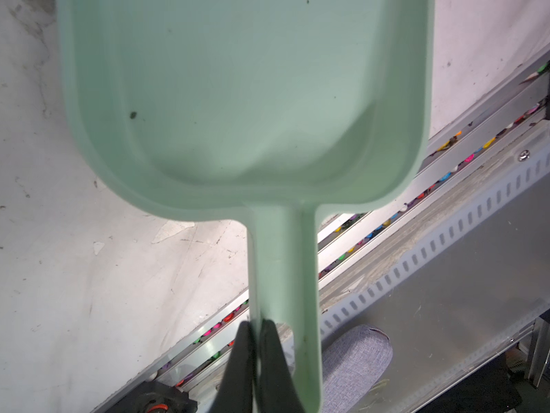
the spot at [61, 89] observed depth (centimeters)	9.6
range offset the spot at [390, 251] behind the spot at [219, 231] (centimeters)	7.5
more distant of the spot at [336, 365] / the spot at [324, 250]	spot at [336, 365]
